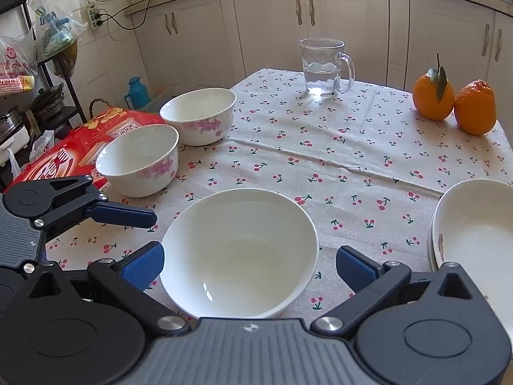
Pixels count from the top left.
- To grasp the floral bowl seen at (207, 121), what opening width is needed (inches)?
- about 3.4 inches
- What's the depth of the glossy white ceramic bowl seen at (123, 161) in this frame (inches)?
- about 12.8 inches
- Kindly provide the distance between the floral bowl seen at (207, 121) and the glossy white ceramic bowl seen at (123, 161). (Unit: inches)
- about 4.9 inches
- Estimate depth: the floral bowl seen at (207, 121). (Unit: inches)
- about 12.8 inches
